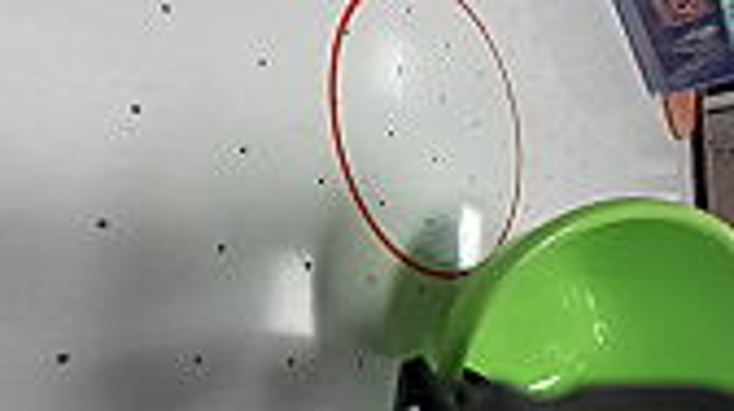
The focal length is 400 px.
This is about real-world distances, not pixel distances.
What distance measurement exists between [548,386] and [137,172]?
190mm

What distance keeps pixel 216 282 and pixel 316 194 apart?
1.47 inches

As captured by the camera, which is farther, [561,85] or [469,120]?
[561,85]

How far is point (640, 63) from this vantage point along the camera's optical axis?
37.7 cm

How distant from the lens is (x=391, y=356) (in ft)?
0.435

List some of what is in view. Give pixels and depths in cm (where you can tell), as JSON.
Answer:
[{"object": "green bowl", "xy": [596, 299], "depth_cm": 17.6}, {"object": "red ring", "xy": [425, 137]}]

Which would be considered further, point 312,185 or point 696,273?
point 696,273

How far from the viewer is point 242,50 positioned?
0.105 meters

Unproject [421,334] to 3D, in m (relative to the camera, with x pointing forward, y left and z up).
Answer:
(0.144, -0.020, -0.047)

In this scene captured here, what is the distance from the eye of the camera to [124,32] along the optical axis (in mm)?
86

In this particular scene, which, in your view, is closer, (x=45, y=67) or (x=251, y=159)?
(x=45, y=67)

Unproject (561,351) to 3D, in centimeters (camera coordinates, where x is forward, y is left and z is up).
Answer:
(18.1, -8.9, -6.7)

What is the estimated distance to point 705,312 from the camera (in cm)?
16.5

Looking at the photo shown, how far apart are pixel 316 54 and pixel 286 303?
7.4 cm

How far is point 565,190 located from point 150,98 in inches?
9.02

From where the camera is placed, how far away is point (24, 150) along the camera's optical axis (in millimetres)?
73

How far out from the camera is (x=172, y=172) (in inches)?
3.56

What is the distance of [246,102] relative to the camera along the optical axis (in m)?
0.104
